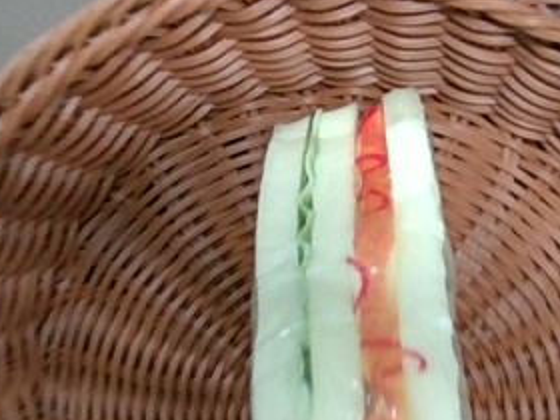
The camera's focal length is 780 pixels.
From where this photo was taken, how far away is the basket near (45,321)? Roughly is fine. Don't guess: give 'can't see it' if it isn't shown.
27 cm

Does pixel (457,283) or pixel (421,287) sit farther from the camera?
pixel (457,283)

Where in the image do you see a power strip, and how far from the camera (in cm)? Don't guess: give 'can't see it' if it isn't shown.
can't see it

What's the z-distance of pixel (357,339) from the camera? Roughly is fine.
18 cm

